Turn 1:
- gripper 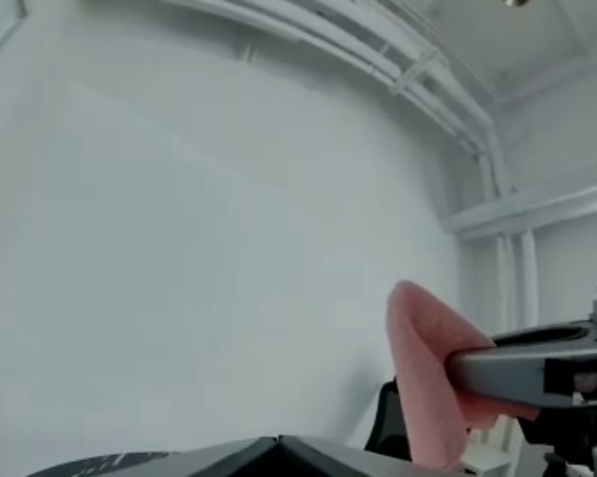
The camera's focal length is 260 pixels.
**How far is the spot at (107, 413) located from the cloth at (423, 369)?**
112 centimeters

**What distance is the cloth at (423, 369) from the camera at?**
13 centimeters

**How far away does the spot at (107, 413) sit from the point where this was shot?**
69 centimeters

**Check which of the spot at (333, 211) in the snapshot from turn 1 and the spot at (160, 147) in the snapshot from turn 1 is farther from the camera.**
The spot at (333, 211) in the snapshot from turn 1

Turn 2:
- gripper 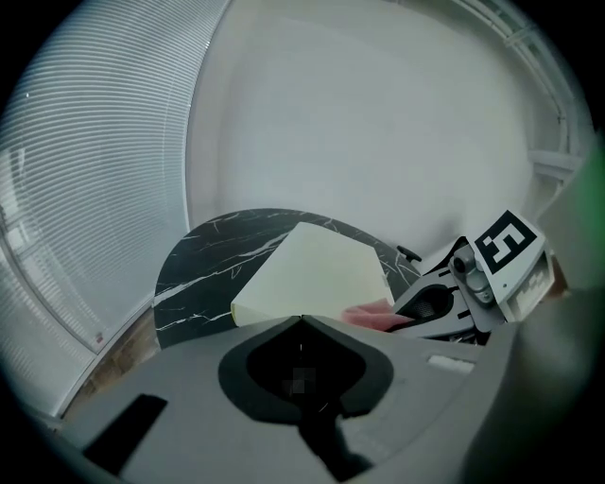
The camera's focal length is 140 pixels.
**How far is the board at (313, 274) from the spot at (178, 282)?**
25 centimeters

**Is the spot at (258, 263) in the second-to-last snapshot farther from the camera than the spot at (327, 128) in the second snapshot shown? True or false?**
True

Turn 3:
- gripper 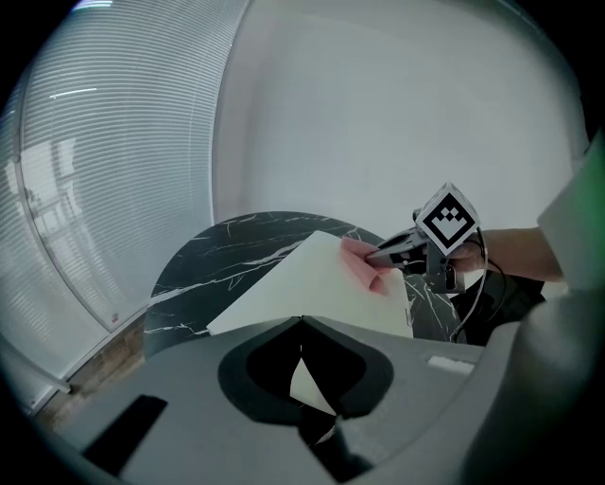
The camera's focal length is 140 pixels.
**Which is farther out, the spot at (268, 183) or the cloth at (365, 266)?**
The spot at (268, 183)

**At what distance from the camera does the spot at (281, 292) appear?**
19 centimeters

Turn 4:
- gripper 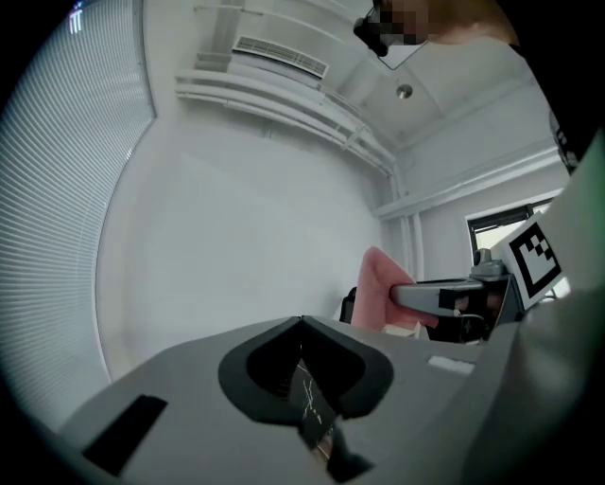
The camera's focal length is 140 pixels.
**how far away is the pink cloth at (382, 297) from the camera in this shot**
16 centimeters

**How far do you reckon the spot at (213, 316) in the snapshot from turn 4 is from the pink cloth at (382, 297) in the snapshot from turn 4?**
123 centimeters

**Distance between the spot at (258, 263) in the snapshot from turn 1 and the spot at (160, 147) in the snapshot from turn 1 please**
70 centimeters

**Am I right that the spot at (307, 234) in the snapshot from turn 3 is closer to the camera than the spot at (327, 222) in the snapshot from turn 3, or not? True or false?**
True

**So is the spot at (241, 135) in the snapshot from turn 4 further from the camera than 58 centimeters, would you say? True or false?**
True

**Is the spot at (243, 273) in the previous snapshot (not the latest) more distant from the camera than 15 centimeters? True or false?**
True

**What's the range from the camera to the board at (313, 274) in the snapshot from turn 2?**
24 centimeters

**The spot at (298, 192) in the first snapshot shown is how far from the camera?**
139 centimeters

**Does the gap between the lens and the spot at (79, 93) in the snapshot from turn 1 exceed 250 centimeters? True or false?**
False

